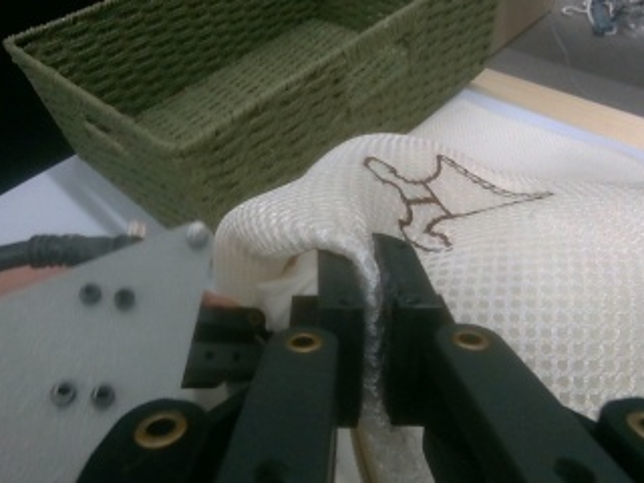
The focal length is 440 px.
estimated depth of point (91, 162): 0.416 m.
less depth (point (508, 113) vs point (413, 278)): Point (413, 278).
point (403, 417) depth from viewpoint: 0.081 m.
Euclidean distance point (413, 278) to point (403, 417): 0.026 m.
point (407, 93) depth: 0.392 m.
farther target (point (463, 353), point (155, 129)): Point (155, 129).
